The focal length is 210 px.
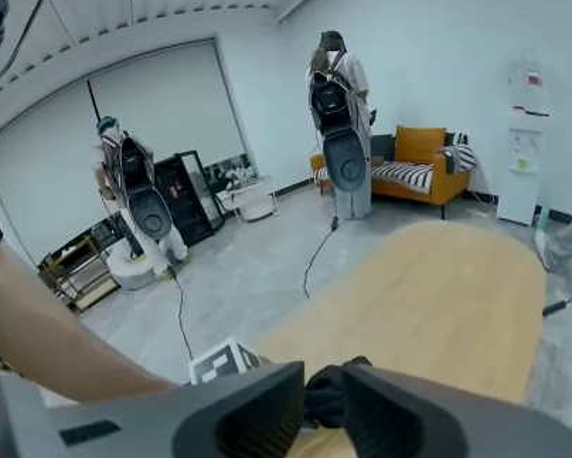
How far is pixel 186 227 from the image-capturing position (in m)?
2.456

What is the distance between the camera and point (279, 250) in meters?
1.721

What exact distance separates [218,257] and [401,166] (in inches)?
71.90

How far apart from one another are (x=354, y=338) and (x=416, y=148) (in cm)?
196.0

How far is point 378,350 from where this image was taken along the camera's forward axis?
0.332 meters

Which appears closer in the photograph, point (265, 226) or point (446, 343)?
point (446, 343)

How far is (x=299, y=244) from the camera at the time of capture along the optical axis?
1.703 meters

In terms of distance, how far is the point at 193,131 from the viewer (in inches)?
106.37

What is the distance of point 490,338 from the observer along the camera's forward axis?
249 millimetres

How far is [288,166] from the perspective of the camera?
319.9cm

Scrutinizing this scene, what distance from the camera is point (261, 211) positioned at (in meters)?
2.533

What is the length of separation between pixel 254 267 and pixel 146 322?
3.029 feet

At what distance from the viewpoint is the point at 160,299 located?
1.631m

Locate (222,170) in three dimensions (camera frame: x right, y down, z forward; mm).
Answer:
(-869, -800, 2985)

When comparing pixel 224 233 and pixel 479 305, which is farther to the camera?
pixel 224 233

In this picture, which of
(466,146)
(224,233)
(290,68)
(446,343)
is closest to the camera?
(446,343)

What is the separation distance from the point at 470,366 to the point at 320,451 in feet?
0.941

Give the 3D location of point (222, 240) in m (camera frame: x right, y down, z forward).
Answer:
(-0.678, 0.112, 2.327)

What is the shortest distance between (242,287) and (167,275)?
0.919 m

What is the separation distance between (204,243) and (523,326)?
2.601 metres

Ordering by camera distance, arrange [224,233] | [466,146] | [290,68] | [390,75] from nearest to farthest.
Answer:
[466,146] → [390,75] → [224,233] → [290,68]

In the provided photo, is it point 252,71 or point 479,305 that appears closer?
point 479,305

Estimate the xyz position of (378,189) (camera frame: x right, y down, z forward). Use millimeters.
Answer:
(819, -379, 1817)
